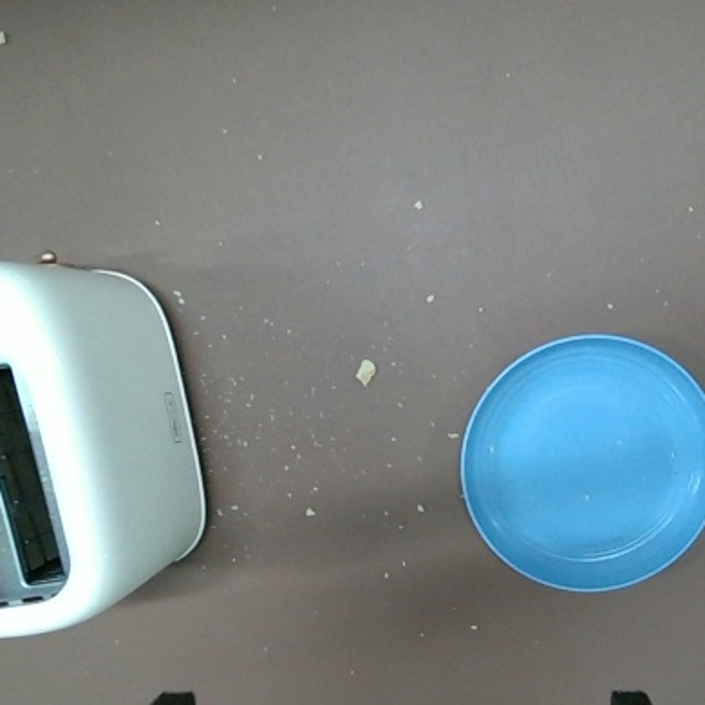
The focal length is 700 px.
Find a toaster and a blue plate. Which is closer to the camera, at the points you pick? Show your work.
Toaster: at (53, 366), depth ≈ 39.2 cm
Blue plate: at (592, 452), depth ≈ 54.7 cm
Depths: 39.2 < 54.7
Answer: toaster
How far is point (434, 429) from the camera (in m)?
0.552
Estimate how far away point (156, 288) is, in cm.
53.8
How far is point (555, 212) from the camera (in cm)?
52.5
